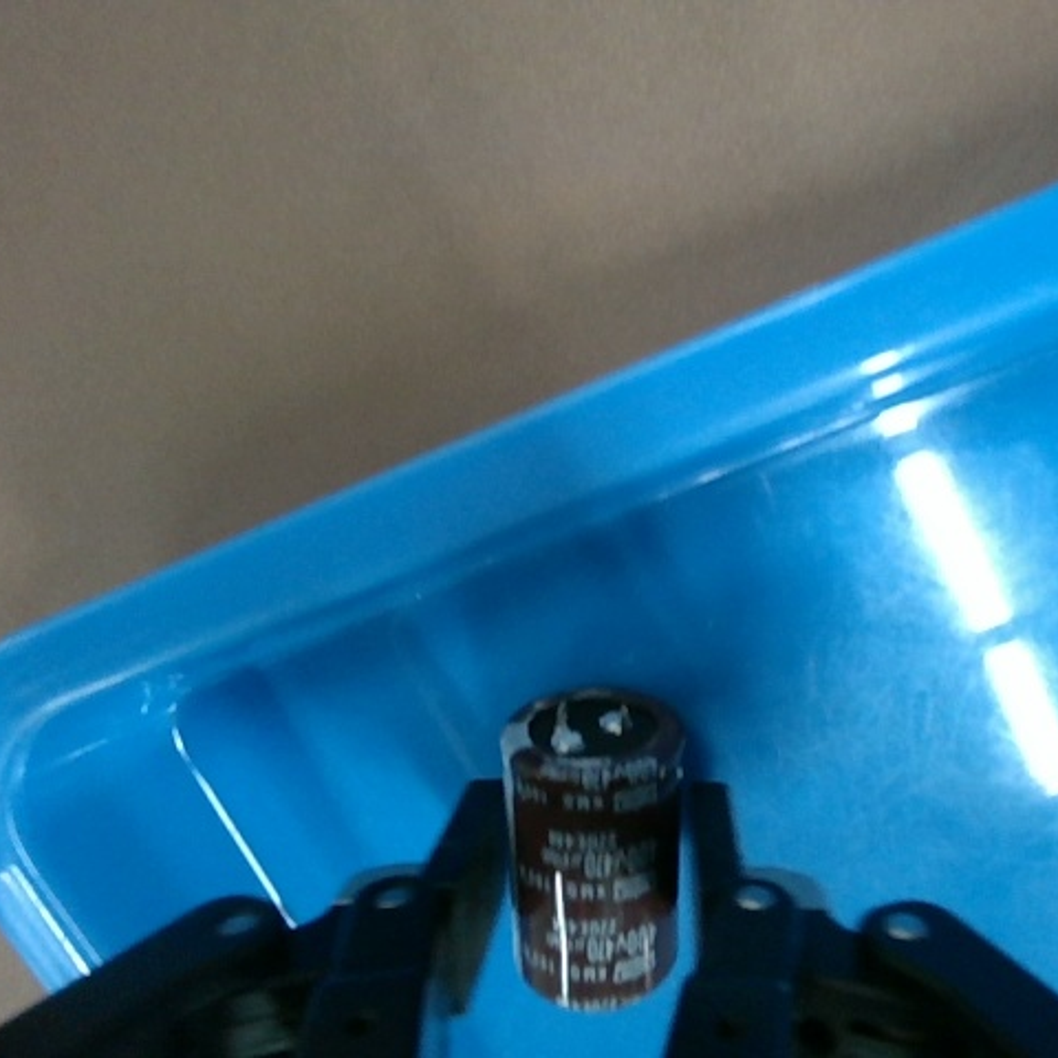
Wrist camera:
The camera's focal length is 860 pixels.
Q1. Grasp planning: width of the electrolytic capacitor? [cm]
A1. 2.7

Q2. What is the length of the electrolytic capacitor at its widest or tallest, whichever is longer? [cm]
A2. 5.1

